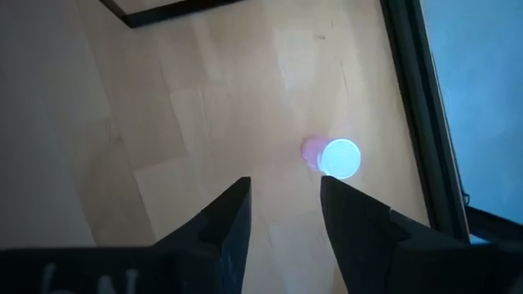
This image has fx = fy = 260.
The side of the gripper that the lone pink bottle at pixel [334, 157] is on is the right.
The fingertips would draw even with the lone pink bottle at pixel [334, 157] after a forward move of 2.4 in.
